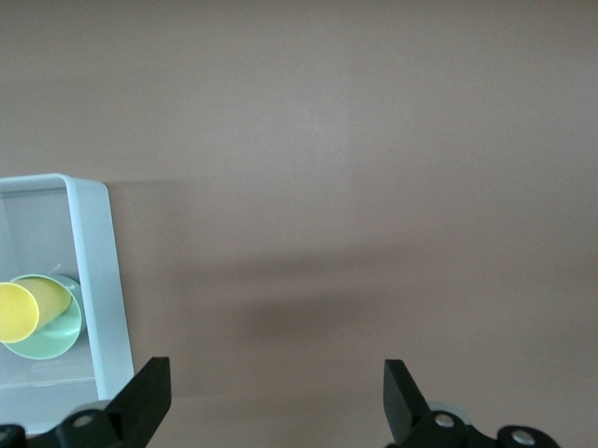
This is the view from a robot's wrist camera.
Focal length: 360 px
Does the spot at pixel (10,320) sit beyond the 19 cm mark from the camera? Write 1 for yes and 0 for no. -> 1
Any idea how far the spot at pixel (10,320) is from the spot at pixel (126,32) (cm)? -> Estimated: 40.7 cm.
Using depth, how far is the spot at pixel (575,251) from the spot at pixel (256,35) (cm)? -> I get 56.8 cm.
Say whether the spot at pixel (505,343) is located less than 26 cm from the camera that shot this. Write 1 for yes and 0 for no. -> 0
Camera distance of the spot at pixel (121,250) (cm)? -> About 53.9 cm from the camera.
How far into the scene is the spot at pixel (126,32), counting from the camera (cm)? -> Its depth is about 49.6 cm.
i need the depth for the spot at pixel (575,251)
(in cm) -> The spot at pixel (575,251) sits about 54.5 cm away.
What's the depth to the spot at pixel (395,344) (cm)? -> 56.4 cm, roughly.
